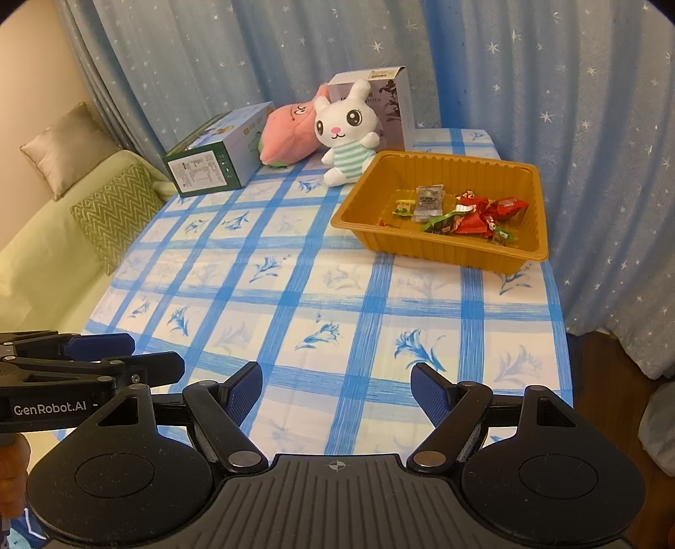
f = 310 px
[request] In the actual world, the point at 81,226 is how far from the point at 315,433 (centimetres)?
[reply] 141.8 centimetres.
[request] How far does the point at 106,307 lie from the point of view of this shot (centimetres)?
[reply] 52.7 centimetres.
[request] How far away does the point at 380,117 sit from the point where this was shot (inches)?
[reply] 21.0 inches.
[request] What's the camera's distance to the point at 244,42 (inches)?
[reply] 28.0 inches.
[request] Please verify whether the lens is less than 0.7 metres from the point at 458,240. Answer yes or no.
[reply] Yes.
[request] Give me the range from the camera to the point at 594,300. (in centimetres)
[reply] 81.6 centimetres.
